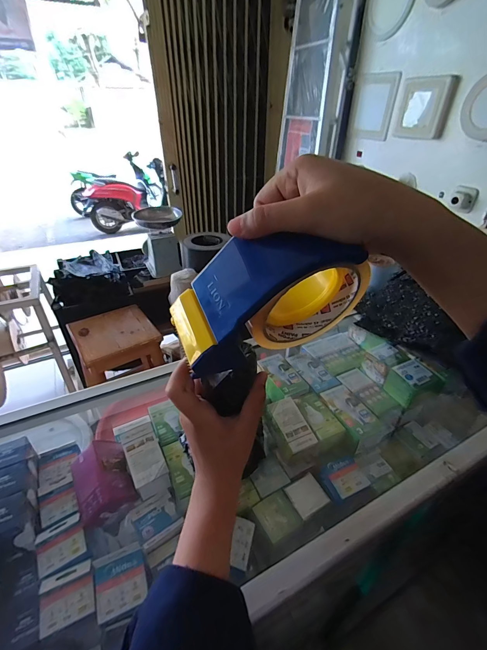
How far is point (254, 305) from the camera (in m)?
0.206
